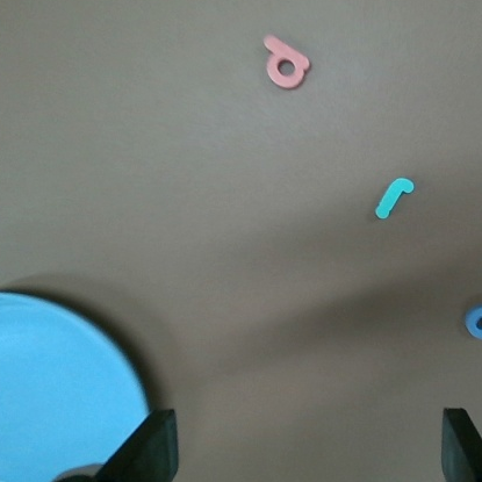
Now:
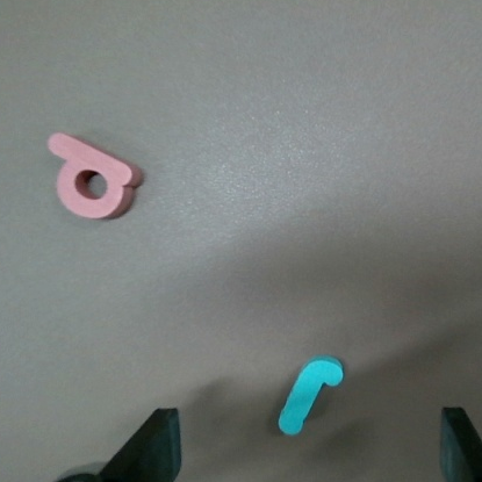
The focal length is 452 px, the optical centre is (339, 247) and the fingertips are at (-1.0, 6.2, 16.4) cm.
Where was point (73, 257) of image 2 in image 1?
[270, 110]
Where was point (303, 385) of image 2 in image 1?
[391, 191]
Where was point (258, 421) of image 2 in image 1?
[364, 210]
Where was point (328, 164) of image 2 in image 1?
[416, 68]
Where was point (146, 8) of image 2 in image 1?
out of view
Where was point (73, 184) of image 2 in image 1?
[276, 66]
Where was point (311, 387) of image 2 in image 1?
[396, 192]
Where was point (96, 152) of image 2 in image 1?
[290, 49]
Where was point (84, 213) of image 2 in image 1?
[280, 84]
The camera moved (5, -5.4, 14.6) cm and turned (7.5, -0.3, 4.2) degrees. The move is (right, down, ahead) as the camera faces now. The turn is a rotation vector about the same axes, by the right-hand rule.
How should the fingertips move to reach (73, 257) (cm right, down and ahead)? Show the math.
Same point in image 1: (270, 110)
Lens distortion: small
Without the rotation = (270, 110) rotated by (-7.5, 0.3, -4.2) degrees = (267, 178)
Parallax in x = 267 - 73 = 194 px
Pixels from centre = 267 - 339 = -72 px
Depth = (focal length × move right - pixels from centre × move ahead) / parallax = (452 × 5 - (-72) × 14.6) / 194 = (2260 - (-1051.2)) / 194 = 3311.2 / 194 = 17.1 cm
Right of the camera = (x - centre x) × depth / focal length = (73 - 339) × 17.1 / 452 = -10.1 cm
Down from the camera = (y - centre y) × depth / focal length = (257 - 247) × 17.1 / 452 = 0.4 cm
Offset = (right, down, depth) - fingertips = (-10.1, 0.4, 17.1) - (-1.0, 6.2, 16.4) = (-9.1, -5.8, 0.7) cm
Between the fingers? no
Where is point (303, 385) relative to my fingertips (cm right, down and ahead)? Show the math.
Same point in image 1: (391, 191)
Lens distortion: small
Without the rotation = (391, 191) rotated by (-7.5, 0.3, -4.2) degrees = (391, 247)
Parallax in y = 247 - 385 = -138 px
Pixels from centre = 247 - 247 = 0 px
Depth = (focal length × move down - pixels from centre × move ahead) / parallax = (452 × (-5.4) - 0 × 14.6) / (-138) = (-2440.8 - 0) / (-138) = -2440.8 / (-138) = 17.7 cm
Right of the camera = (x - centre x) × depth / focal length = (303 - 339) × 17.7 / 452 = -1.4 cm
Down from the camera = (y - centre y) × depth / focal length = (385 - 247) × 17.7 / 452 = 5.4 cm
Offset = (right, down, depth) - fingertips = (-1.4, 5.4, 17.7) - (-1.0, 6.2, 16.4) = (-0.4, -0.8, 1.3) cm
Between the fingers? maybe
